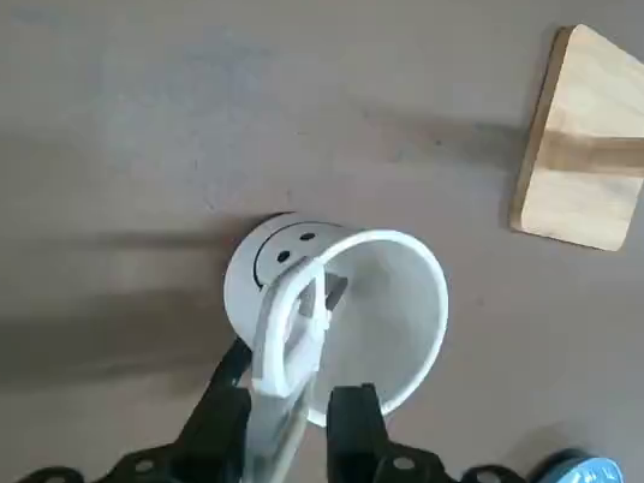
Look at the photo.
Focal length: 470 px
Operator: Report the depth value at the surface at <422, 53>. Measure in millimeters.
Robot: approx. 302 mm
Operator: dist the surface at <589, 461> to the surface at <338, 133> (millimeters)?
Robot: approx. 447 mm
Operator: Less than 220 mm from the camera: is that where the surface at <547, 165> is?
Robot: no
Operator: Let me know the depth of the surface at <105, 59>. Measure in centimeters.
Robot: approx. 21.6 cm
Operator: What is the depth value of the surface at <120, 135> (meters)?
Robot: approx. 0.225 m
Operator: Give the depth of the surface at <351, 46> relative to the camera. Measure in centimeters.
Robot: approx. 27.7 cm
